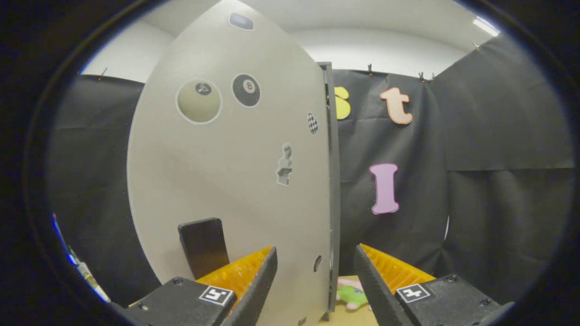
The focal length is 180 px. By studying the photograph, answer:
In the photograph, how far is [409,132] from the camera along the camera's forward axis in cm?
84.4

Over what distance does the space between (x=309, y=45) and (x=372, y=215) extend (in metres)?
1.526

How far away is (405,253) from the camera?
76.7 centimetres

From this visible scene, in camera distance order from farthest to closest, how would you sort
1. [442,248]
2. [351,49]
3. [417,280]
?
[351,49] → [442,248] → [417,280]

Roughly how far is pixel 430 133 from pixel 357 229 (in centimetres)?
78.6

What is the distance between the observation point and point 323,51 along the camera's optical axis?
1096 millimetres

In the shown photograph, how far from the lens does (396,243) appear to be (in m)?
0.795

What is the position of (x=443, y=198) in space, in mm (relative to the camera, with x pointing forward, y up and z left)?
(731, -214, -893)

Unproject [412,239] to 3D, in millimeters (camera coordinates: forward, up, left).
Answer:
(768, -508, -719)

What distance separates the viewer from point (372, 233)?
84.0 cm

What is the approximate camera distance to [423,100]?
0.828m

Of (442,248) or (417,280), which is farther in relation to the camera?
(442,248)

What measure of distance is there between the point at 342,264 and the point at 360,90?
3.988ft

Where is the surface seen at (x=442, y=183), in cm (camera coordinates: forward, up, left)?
(74.5, -11.5, -88.5)

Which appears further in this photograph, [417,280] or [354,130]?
[354,130]

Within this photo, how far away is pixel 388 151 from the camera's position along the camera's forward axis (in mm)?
869

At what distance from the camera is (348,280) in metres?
0.535

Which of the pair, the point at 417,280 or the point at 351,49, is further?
the point at 351,49

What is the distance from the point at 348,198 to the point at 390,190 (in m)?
0.238

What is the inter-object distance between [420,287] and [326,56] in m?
1.447

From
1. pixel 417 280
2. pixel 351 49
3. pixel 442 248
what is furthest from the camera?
pixel 351 49

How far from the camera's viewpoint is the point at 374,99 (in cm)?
91.3

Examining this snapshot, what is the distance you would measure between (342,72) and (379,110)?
1.237 ft
